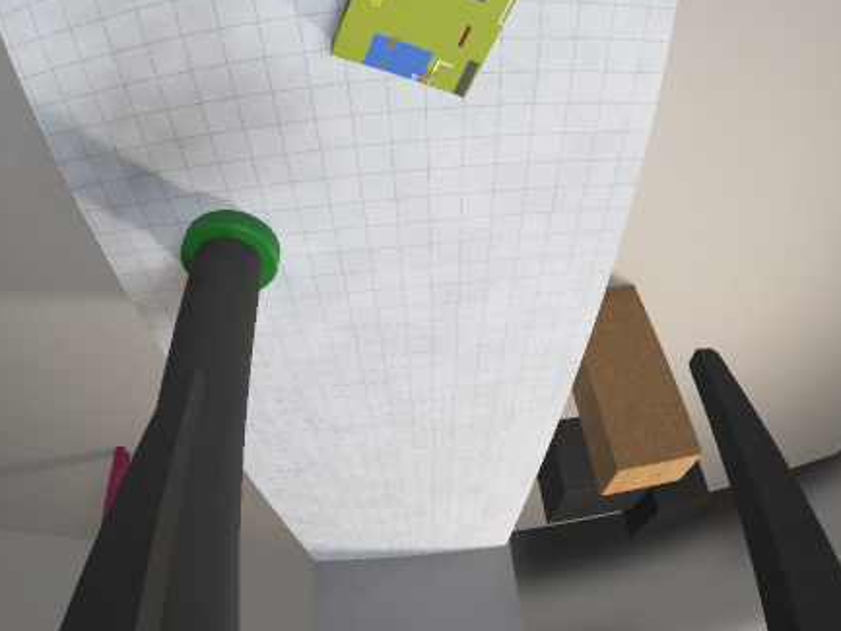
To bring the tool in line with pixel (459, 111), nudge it right.
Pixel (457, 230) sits 0.393 m from the gripper's fingertips.
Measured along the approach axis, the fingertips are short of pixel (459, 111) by 0.314 m.
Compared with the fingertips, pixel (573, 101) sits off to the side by 0.130 m right.
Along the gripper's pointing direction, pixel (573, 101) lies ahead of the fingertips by 0.318 m.
